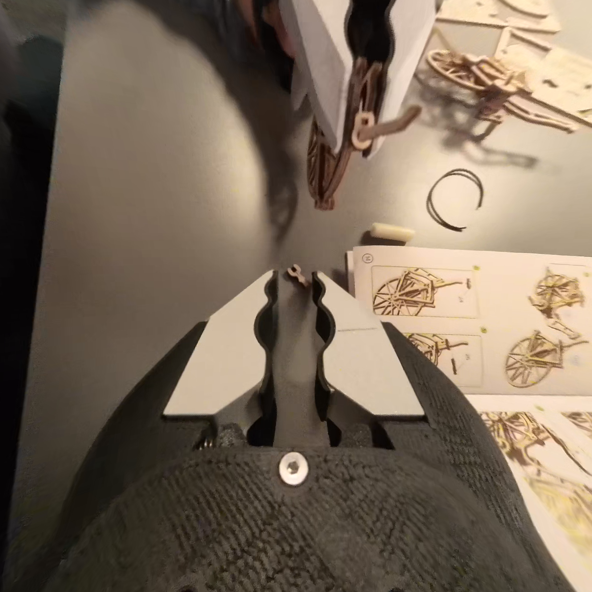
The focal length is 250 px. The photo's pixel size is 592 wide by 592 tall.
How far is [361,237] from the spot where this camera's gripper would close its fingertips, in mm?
55

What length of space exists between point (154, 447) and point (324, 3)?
0.495 feet

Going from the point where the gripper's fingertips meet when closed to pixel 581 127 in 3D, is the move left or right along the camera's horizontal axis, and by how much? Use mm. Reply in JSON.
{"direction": "right", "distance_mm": 261}

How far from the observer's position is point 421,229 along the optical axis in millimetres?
178

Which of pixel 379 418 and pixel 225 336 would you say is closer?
pixel 379 418

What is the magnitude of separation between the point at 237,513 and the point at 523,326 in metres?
0.188

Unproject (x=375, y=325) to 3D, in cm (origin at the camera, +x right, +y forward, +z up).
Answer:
(3.0, 9.4, -1.1)

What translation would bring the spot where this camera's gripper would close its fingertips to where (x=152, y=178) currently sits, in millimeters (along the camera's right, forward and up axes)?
(-97, 15, 66)

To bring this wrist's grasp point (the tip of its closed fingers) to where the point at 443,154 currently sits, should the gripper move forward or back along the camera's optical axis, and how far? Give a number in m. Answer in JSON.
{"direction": "forward", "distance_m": 0.048}

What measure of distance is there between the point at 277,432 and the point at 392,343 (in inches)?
3.30

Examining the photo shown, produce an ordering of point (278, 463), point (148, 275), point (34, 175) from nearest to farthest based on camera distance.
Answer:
point (278, 463)
point (148, 275)
point (34, 175)

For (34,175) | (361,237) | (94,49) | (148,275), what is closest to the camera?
(148,275)

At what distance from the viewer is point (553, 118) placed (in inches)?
7.46

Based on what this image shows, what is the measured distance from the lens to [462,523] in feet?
0.141

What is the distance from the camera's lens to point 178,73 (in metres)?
0.198

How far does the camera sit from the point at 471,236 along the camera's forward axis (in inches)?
7.06

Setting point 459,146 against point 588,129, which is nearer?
point 459,146

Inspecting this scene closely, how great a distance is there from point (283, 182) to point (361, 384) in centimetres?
15.4

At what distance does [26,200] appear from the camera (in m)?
0.215

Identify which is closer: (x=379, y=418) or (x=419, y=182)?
(x=379, y=418)

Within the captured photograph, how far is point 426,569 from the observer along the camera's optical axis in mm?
38

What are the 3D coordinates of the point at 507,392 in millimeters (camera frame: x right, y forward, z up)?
(122, 144, -56)

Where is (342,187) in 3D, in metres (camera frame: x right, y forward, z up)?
(0.034, 0.182, 0.079)

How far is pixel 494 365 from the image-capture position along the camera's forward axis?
0.148m

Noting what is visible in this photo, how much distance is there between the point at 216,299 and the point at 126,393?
0.066m

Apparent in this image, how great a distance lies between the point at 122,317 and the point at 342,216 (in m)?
0.151

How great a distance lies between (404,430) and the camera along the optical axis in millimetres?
60
